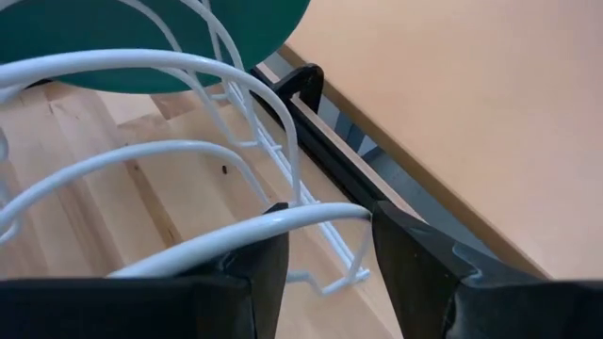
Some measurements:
Say the depth of pixel (549, 217). I need it in m. Reply in plain English.
Maybe 0.305 meters.
If you measured straight from pixel (254, 173) to pixel (549, 217) with a ruler, what would you get? I need it in m. Reply in plain English.
Roughly 0.299 meters in a straight line.
From the camera, how far is pixel (171, 233)? I need it in m. Reply in plain English.
Pixel (171, 233) sits about 0.245 meters away.
Please estimate how far pixel (19, 190) lies from pixel (262, 188). I need it in m. Reply in plain English.
Approximately 0.199 meters.
I need to know if pixel (61, 250) is closer than 0.1 meters to the camera.
No
depth from camera for pixel (19, 190)
I need it in m. Reply in plain English.
Estimated at 0.249 meters.
Which one's further back, pixel (447, 20) or pixel (262, 188)? Reply in plain English.
Pixel (447, 20) is further away.
